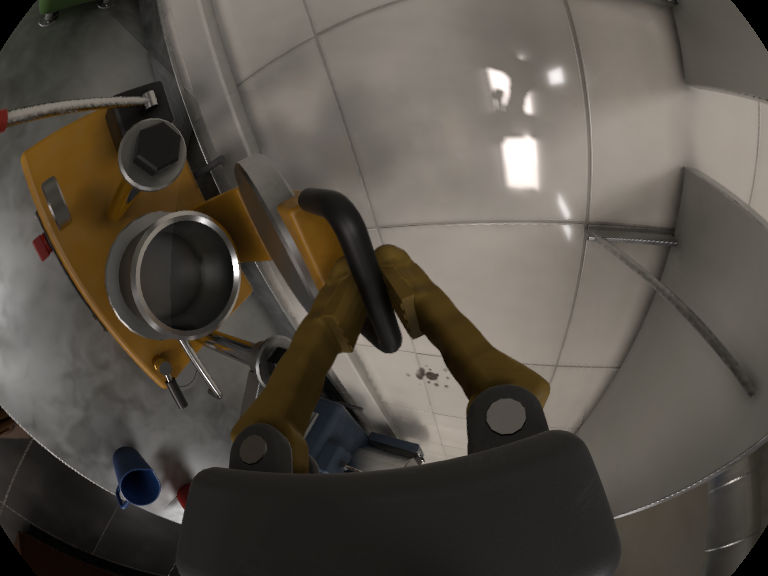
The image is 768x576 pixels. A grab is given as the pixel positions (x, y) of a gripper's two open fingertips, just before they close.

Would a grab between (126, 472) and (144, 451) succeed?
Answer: No

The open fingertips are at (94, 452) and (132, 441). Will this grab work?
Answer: No

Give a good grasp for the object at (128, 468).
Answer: [[112, 469], [148, 458]]

